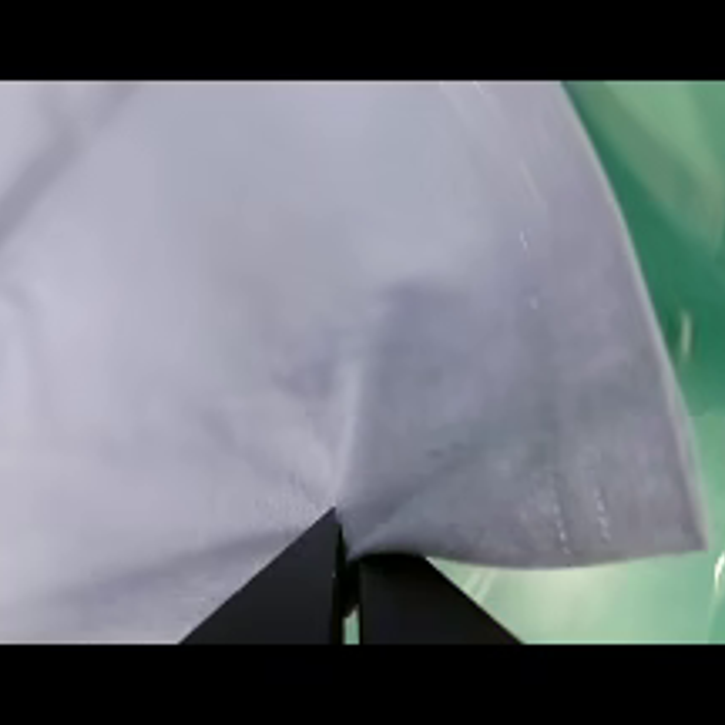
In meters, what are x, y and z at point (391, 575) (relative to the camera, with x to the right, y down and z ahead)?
(0.005, 0.036, 0.128)

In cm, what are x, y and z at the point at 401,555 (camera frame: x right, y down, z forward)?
(0.7, 3.4, 13.5)

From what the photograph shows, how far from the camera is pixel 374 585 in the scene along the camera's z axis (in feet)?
0.41

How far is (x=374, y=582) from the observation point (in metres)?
0.13

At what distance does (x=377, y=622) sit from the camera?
0.11 meters

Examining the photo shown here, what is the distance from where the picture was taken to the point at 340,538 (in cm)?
14.6

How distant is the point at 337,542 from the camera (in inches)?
5.66

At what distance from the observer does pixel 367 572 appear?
0.436 feet

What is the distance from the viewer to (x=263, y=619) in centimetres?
11.1

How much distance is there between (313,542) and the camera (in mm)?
142

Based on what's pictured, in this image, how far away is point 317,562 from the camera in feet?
0.44
